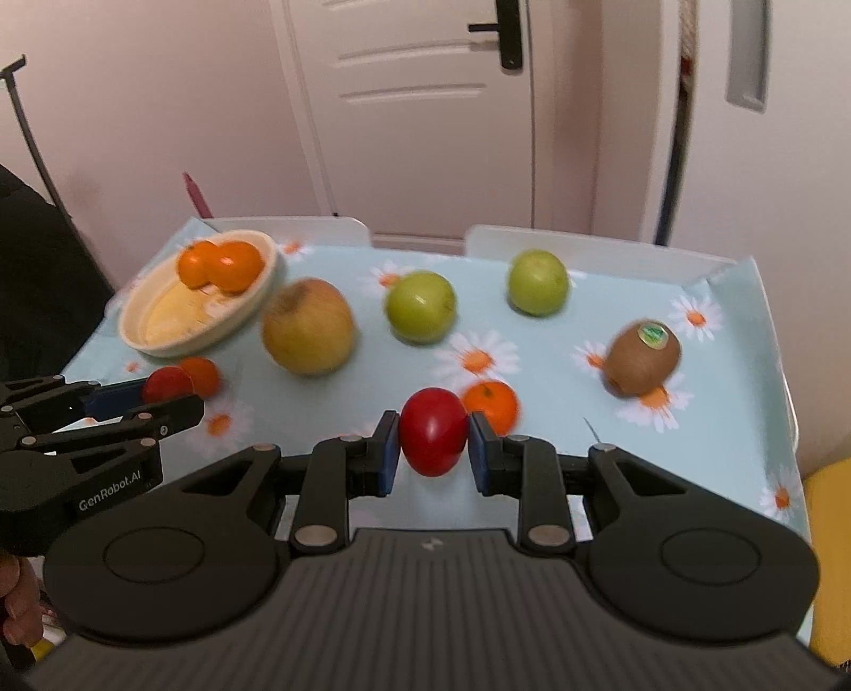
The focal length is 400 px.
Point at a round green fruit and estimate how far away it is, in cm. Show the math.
Pixel: (420, 301)
Endpoints: (405, 339), (438, 274)
Size in pixels = √((438 − 405)² + (339 − 274)²) = 73 px
Physical size ≈ 5.5 cm
Distance from the camera = focal length × physical size / size in pixels = 400 × 5.5 / 73 = 30.1 cm
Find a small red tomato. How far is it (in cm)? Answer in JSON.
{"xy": [432, 421], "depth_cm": 13.0}
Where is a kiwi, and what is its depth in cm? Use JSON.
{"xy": [642, 358], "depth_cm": 23.7}
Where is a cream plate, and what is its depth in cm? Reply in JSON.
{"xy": [166, 320], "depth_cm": 37.4}
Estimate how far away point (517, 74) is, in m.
0.95
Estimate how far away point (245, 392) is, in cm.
29.7
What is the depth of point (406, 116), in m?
1.15
